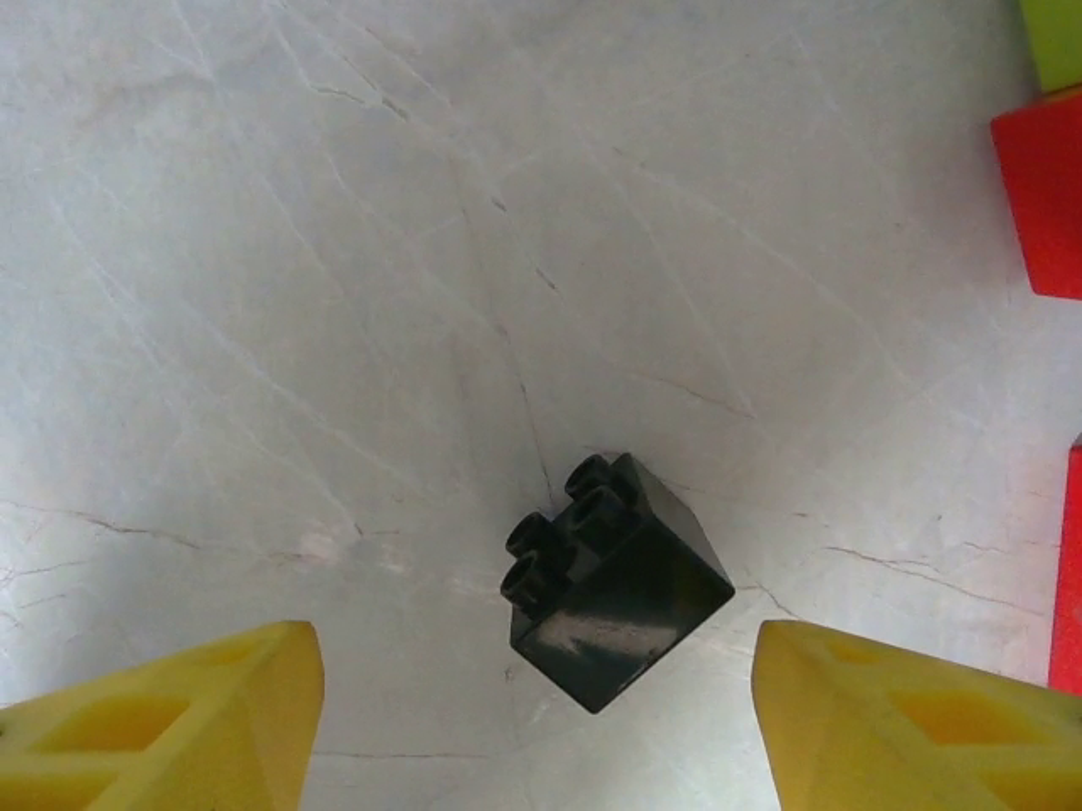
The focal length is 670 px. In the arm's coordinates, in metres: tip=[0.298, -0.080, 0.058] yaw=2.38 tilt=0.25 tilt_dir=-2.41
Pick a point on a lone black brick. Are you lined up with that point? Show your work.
Lone black brick: at (617, 583)
Spot straight below the gripper: (535, 617)
Gap right in the image ≈ 0.012 m
Gap up in the image ≈ 0.006 m
Image right, in the arm's axes = (cos(yaw), sin(yaw)) = (cos(2.38), sin(2.38)) = (-0.724, 0.690)
Image up, in the arm's axes = (-sin(yaw), cos(yaw)) = (-0.690, -0.724)
Move = gap right × image right + gap up × image up = 0.012 × (-0.724, 0.690) + 0.006 × (-0.690, -0.724) = (-0.013, 0.004) m
New position = tip + move = (0.298, -0.080) + (-0.013, 0.004) = (0.285, -0.076) m
Distance to move = √((-0.013)² + 0.004²) = 0.014 m
Lined up (within 0.02 m)? 0.014 < 0.02, so yes
